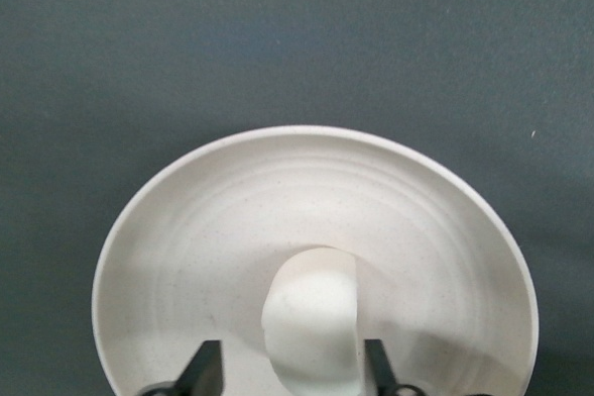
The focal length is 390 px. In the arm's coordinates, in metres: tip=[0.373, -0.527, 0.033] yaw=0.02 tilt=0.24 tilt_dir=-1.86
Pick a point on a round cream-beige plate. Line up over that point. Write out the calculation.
Round cream-beige plate: at (174, 243)
Where the gripper would land: (293, 375)
Gap right in the image ~ -0.057 m
Gap up in the image ~ 0.048 m
Image right, in the arm's axes = (cos(yaw), sin(yaw)) = (cos(0.02), sin(0.02)) = (1.000, 0.020)
Image up, in the arm's axes = (-sin(yaw), cos(yaw)) = (-0.020, 1.000)
Move = gap right * image right + gap up * image up = -0.057 * (1.000, 0.020) + 0.048 * (-0.020, 1.000) = (-0.058, 0.047) m
New position = tip + move = (0.373, -0.527) + (-0.058, 0.047) = (0.315, -0.480) m
Distance to move = sqrt((-0.058)**2 + 0.047**2) = 0.075 m
Lined up before moving (within 0.02 m)? 0.075 >= 0.02, so no
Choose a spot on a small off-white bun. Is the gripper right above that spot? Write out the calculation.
Small off-white bun: at (313, 325)
Where the gripper would land: (293, 375)
Gap right in the image ~ 0.008 m
Gap up in the image ~ 0.025 m
Image right, in the arm's axes = (cos(yaw), sin(yaw)) = (cos(0.02), sin(0.02)) = (1.000, 0.020)
Image up, in the arm's axes = (-sin(yaw), cos(yaw)) = (-0.020, 1.000)
Move = gap right * image right + gap up * image up = 0.008 * (1.000, 0.020) + 0.025 * (-0.020, 1.000) = (0.007, 0.025) m
New position = tip + move = (0.373, -0.527) + (0.007, 0.025) = (0.380, -0.502) m
Distance to move = sqrt(0.007**2 + 0.025**2) = 0.026 m
Lined up (within 0.02 m)? 0.026 >= 0.02, so no
